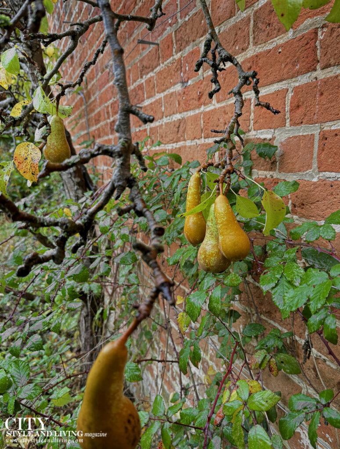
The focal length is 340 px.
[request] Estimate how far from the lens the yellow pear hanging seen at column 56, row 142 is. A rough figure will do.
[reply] 69 cm
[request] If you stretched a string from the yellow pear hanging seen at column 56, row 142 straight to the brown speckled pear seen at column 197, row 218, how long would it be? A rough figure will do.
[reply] 33 cm
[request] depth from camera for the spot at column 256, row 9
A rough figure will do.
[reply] 86 cm
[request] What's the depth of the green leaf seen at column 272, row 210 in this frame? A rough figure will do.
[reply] 56 cm
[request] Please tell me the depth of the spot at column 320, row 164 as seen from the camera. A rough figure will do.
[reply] 76 cm
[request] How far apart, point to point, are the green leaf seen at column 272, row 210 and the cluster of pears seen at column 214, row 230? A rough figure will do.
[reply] 10 cm
